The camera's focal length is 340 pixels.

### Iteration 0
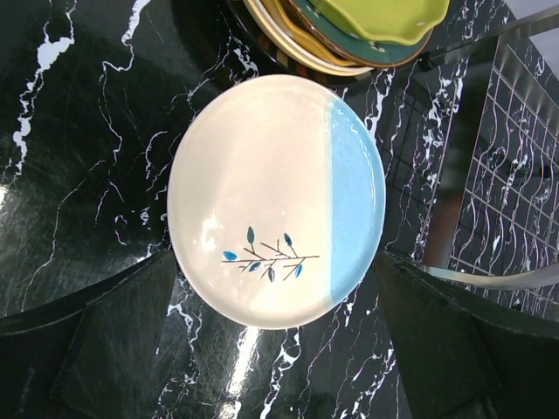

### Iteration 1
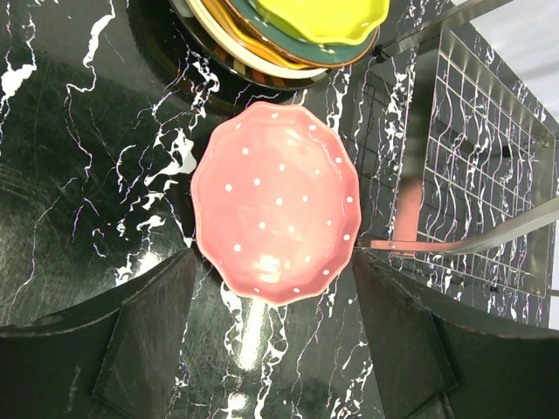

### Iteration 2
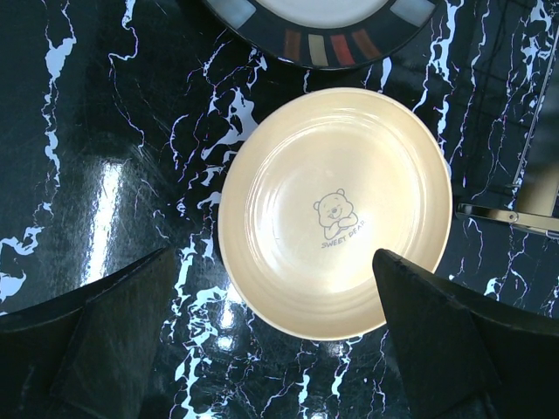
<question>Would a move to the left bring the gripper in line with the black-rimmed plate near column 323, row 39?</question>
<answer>nope</answer>
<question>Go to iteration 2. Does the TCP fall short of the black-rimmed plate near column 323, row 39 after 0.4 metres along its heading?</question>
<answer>nope</answer>
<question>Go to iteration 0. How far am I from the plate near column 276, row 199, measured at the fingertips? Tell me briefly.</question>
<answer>0.14 metres.</answer>
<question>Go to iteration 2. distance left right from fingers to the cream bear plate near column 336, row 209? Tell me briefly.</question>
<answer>Maybe 0.05 metres to the right.</answer>
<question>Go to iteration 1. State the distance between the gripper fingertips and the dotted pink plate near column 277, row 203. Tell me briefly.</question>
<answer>Close to 0.20 metres.</answer>
